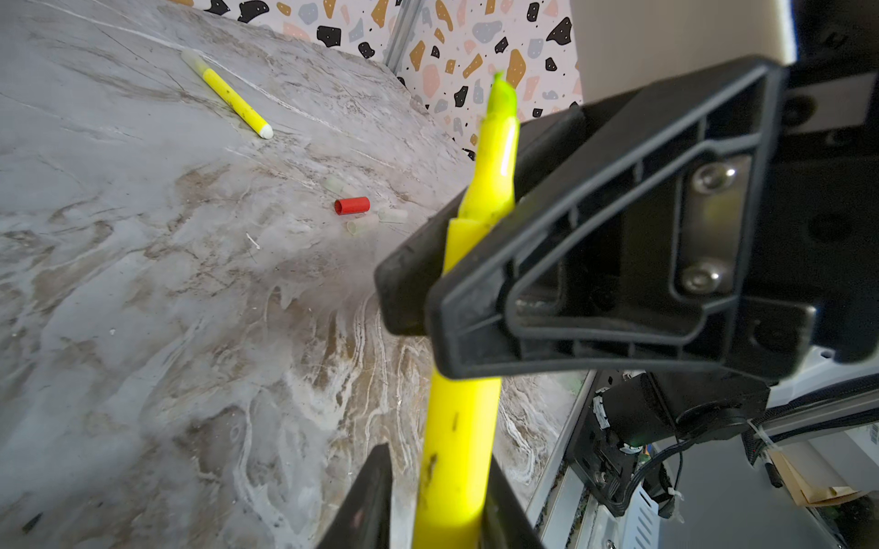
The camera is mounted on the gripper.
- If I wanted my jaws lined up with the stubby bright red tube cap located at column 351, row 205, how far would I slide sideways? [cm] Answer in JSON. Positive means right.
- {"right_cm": -8.8}
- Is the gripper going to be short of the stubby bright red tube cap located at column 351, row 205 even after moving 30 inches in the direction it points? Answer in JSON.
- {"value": false}
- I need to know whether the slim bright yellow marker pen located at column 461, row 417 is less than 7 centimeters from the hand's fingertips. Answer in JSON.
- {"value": true}
